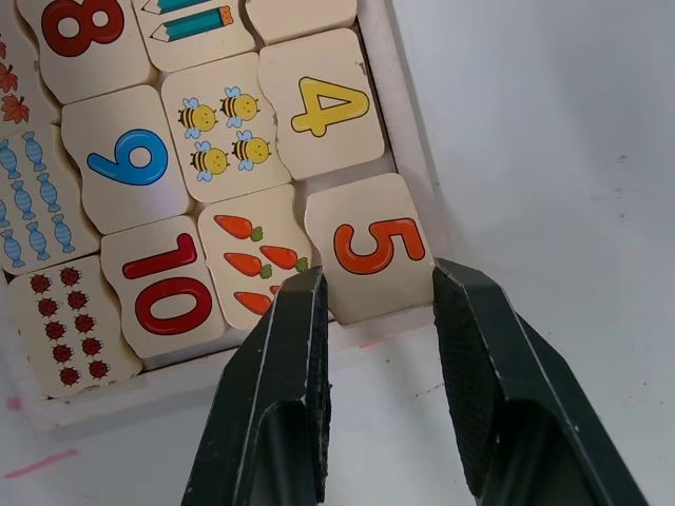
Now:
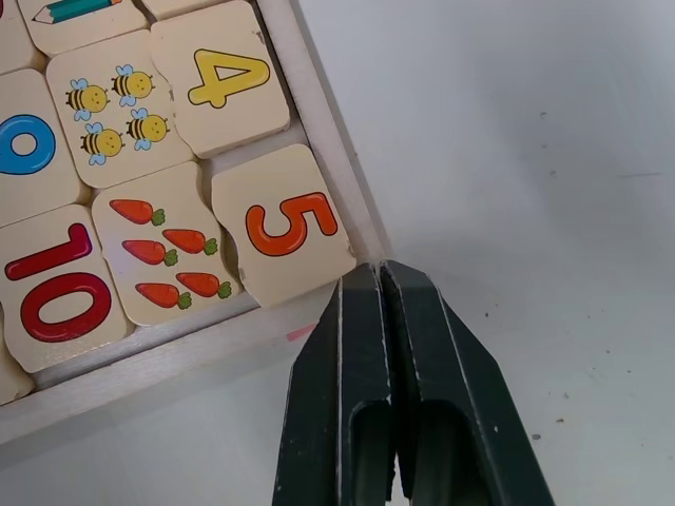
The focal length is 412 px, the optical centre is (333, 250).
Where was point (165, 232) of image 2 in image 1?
[262, 248]
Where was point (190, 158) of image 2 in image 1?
[288, 181]
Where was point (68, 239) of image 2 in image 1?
[176, 247]
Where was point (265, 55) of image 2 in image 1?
[366, 87]
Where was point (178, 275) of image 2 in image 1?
[271, 287]
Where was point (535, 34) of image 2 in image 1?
[629, 78]
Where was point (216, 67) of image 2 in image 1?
[319, 96]
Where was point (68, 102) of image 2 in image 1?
[180, 120]
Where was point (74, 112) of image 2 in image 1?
[185, 130]
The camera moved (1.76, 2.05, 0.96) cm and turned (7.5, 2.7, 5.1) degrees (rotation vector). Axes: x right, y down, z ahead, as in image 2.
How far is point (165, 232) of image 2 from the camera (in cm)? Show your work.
In image 1: (262, 248)
Lens distortion: small
With the camera's turn undone = (262, 248) rotated by (-7.5, -2.7, -5.1) degrees = (244, 310)
Disparity in x = 244 - 165 = 79 px
Pixels from centre = 244 - 333 = -89 px
Depth = (focal length * move right - pixels from centre * move ahead) / disparity = (412 * 1.76 - (-89) * 0.96) / 79 = (725.12 - (-85.44)) / 79 = 810.56 / 79 = 10.3 cm
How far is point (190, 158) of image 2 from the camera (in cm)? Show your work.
In image 1: (288, 181)
Lens distortion: small
With the camera's turn undone = (288, 181) rotated by (-7.5, -2.7, -5.1) degrees = (265, 240)
Disparity in y = 240 - 158 = 82 px
Pixels from centre = 240 - 250 = -10 px
Depth = (focal length * move down - pixels from centre * move ahead) / disparity = (412 * 2.05 - (-10) * 0.96) / 82 = (844.6 - (-9.6)) / 82 = 854.2 / 82 = 10.4 cm
